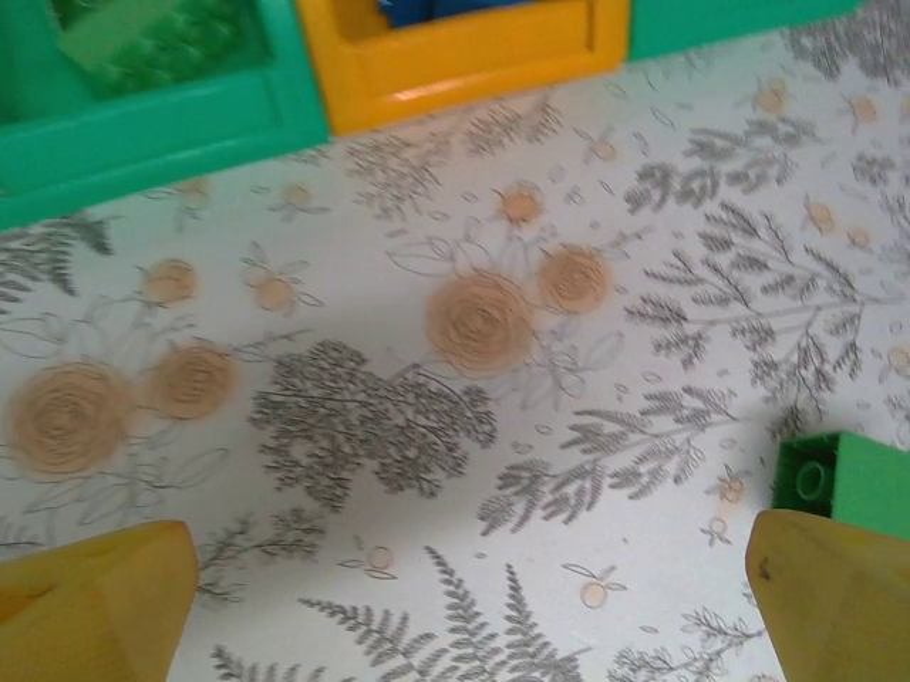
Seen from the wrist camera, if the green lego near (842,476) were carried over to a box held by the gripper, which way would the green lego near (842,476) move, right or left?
Left

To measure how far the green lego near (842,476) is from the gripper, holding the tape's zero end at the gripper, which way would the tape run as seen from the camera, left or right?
Right

